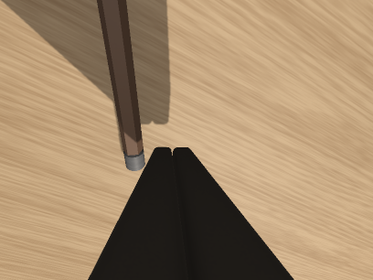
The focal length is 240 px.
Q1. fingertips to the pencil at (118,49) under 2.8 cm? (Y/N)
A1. N

